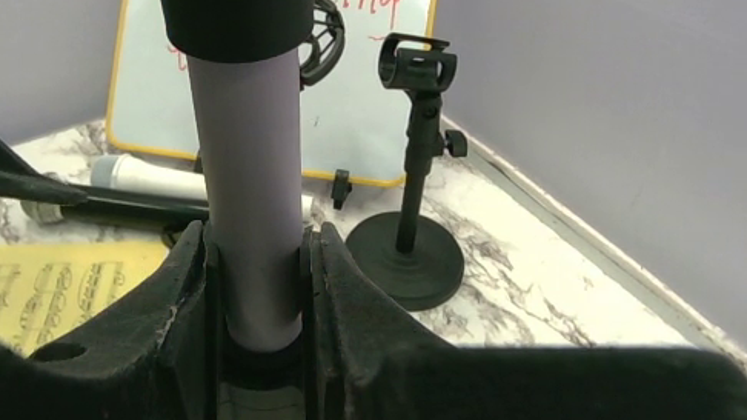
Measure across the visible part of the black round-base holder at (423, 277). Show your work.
Actual size ≈ 10.7 cm
Edges: (371, 217), (449, 295)
Size in pixels = √((449 − 371)² + (295 − 217)²) = 110 px
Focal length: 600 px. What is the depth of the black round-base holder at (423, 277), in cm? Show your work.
Depth = focal length × actual size / size in pixels = 600 × 10.7 / 110 = 58.4 cm
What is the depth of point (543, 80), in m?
0.598
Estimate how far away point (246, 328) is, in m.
0.127
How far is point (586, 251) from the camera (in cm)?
57.8
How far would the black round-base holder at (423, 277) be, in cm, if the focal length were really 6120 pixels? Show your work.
Depth = focal length × actual size / size in pixels = 6120 × 10.7 / 110 = 595.3 cm
